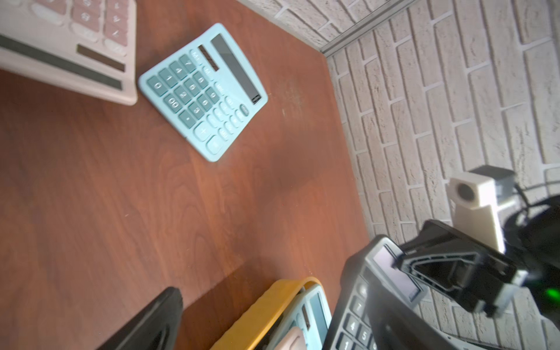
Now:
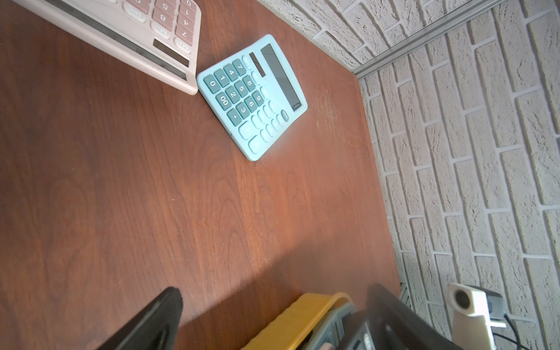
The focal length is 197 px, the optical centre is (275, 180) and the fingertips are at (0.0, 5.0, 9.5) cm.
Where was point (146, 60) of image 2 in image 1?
[66, 73]
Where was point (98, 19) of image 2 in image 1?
[3, 31]
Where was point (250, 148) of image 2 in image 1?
[209, 149]
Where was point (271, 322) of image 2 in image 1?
[244, 312]
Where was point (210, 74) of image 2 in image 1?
[154, 75]
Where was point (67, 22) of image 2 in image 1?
out of view
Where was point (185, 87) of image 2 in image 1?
[121, 99]
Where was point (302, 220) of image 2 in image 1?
[271, 212]
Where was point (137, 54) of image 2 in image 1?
[56, 68]
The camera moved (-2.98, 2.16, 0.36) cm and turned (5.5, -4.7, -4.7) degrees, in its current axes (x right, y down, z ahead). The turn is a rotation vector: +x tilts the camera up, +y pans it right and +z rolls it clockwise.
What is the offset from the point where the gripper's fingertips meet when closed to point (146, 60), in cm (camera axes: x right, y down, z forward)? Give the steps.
Match in image 1: (66, 73)
Lens distortion: small
With the camera's turn undone = (66, 73) rotated by (-5.5, 4.7, 4.7) degrees = (113, 89)
Parallax in x = 113 - 146 = -33 px
Pixels from centre = 113 - 275 = -162 px
Depth = (focal length × move right - pixels from centre × move ahead) / parallax = (197 × (-2.98) - (-162) × 0.36) / (-33) = (-587.06 - (-58.32)) / (-33) = -528.74 / (-33) = 16.0 cm
Right of the camera ≈ -10.5 cm
Down from the camera ≈ -9.2 cm
From the fingertips = (right, down, depth) - fingertips = (-10.5, -9.2, 16.0) - (0.0, 5.0, 9.5) = (-10.5, -14.2, 6.5) cm
Between the fingers? no
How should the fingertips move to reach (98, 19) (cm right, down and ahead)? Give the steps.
Match in image 1: (3, 31)
Lens distortion: small, but non-square pixels can throw off triangulation
Depth by eye ≈ 15.5 cm
Right of the camera ≈ -14.0 cm
Down from the camera ≈ -12.0 cm
From the fingertips = (right, down, depth) - fingertips = (-14.0, -12.0, 15.5) - (0.0, 5.0, 9.5) = (-14.0, -17.0, 6.0) cm
Between the fingers? no
